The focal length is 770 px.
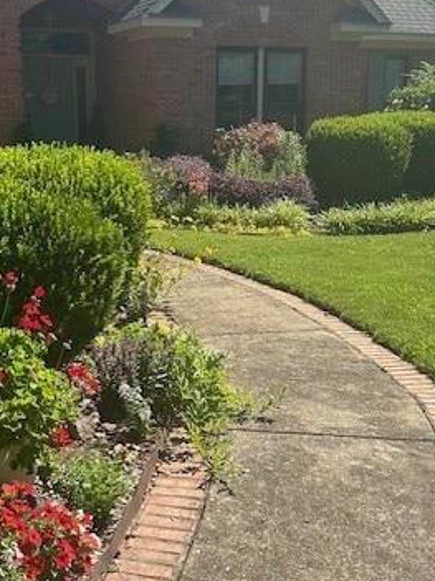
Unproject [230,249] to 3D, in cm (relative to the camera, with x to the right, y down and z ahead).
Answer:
(16, -53, 976)

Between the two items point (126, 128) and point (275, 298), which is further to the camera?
point (126, 128)

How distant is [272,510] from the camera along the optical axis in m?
3.59

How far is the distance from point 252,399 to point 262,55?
13.6 m

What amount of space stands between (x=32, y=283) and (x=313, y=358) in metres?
2.32

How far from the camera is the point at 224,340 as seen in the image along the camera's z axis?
604 centimetres

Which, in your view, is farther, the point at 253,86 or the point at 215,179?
the point at 253,86

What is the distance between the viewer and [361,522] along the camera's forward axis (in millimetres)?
3520

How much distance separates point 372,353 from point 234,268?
9.85 feet

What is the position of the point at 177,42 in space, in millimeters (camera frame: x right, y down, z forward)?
(-821, -5172, 15761)

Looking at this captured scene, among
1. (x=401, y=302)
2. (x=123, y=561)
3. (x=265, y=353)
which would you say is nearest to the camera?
(x=123, y=561)

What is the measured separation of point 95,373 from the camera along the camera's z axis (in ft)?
15.0

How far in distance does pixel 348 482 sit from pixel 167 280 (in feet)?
13.2

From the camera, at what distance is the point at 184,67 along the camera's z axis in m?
16.0

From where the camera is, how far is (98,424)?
436 cm

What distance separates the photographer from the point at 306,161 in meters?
14.6

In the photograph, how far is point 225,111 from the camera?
16.8m

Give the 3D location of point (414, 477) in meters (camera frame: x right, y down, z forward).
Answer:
(0.97, 0.92, 3.97)

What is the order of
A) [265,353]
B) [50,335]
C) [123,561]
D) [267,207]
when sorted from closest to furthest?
[123,561], [50,335], [265,353], [267,207]

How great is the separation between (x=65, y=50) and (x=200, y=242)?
32.6ft

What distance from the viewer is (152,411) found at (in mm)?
4540

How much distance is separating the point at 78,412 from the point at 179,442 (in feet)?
1.90

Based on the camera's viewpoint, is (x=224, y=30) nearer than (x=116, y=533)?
No
